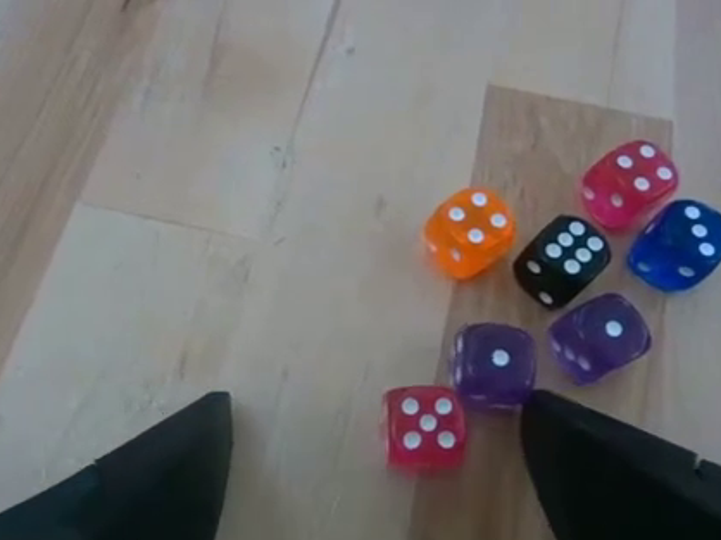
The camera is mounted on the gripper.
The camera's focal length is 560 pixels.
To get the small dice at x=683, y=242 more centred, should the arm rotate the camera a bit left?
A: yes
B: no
B
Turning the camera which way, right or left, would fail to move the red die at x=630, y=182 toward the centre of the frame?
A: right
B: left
B
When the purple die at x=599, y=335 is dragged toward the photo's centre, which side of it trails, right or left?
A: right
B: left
A
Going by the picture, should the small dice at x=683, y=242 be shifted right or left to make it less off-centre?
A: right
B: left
B
